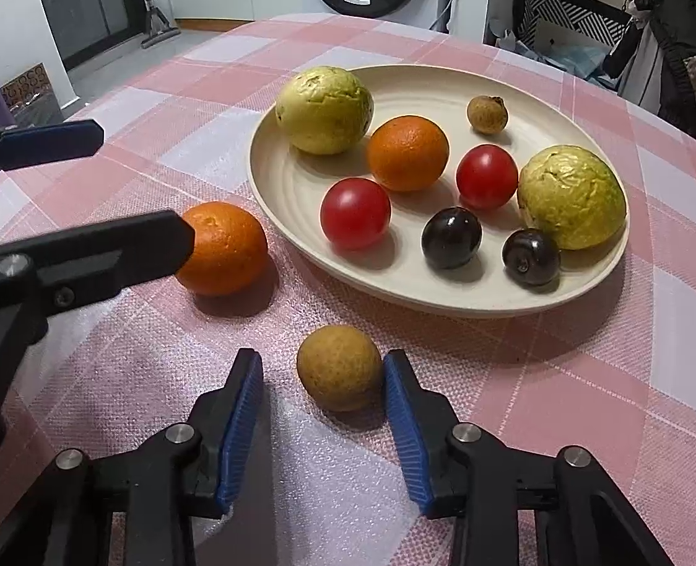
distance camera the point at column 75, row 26 Roughly 139.5 centimetres
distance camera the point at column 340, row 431 Roughly 12.2 centimetres
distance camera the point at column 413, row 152 Roughly 16.1 centimetres
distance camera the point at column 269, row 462 Roughly 11.4 centimetres
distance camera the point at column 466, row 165 Roughly 16.8 centimetres
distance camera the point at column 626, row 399 Roughly 12.4 centimetres
